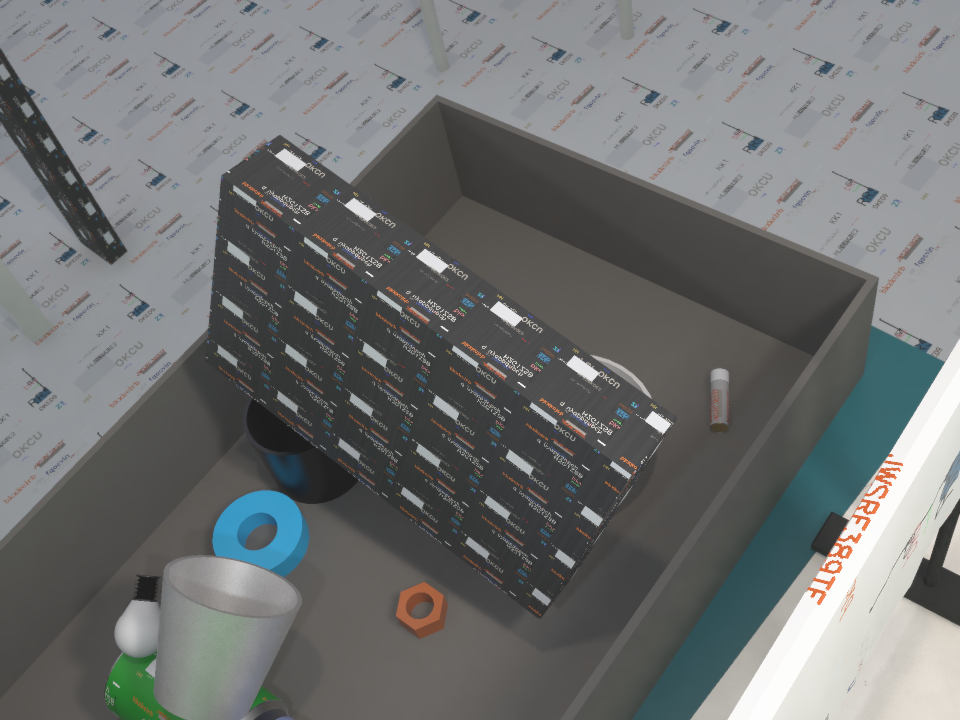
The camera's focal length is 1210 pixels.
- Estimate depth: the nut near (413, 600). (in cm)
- About 87.5 cm
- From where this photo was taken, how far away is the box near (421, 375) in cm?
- About 70.7 cm
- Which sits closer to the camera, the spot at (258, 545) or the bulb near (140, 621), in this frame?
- The bulb near (140, 621)
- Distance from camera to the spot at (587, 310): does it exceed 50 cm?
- Yes
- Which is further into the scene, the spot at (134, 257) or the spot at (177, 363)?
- The spot at (134, 257)
